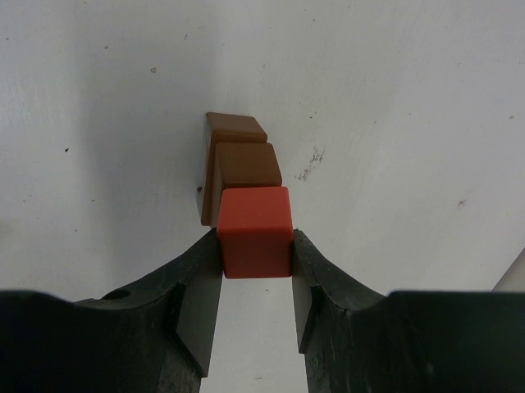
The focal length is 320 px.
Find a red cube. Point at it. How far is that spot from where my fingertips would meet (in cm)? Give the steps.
Where the fingertips would meet: pixel (257, 235), depth ≈ 14.9 cm
Red cube: pixel (254, 228), depth ≈ 12.6 cm
Ahead = object depth − fingertip depth = 12.6 − 14.9 = -2.3 cm
Right of the fingertips ≈ 0.0 cm
Down from the fingertips ≈ -0.6 cm
Distance = √(ahead² + right² + down²) = √((-2.3)² + 0.0² + (-0.6)²) = 2.4 cm
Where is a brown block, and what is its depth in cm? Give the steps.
Location: (244, 165)
Edges: (213, 183), (278, 185)
Apparent size = √((278 − 213)² + (185 − 183)²) = 65 px
Real size ≈ 3.3 cm
Distance from the camera = focal length × real size / apparent size = 320 × 3.3 / 65 = 16.2 cm
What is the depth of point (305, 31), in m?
0.174
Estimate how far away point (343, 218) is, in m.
0.260
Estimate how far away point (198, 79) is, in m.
0.172
